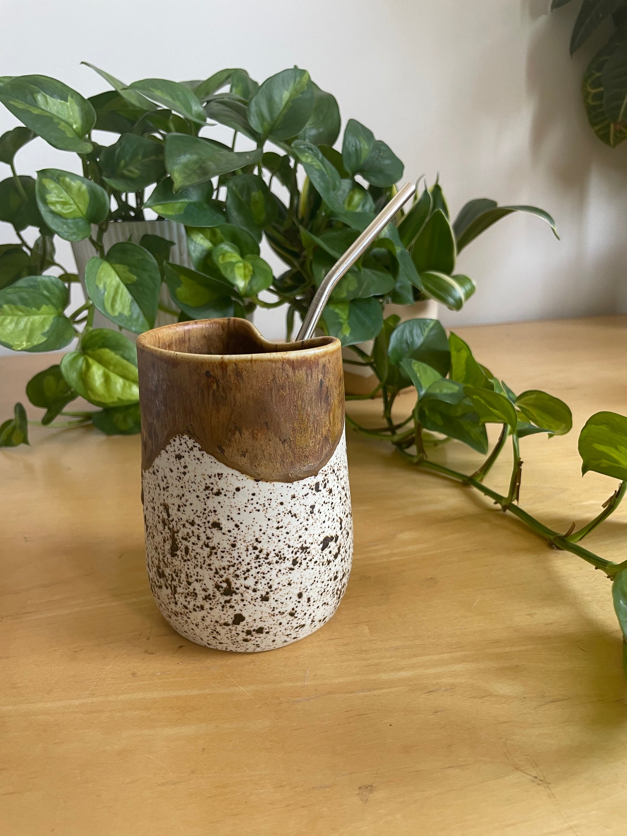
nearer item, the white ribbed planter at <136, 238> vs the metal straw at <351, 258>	The metal straw.
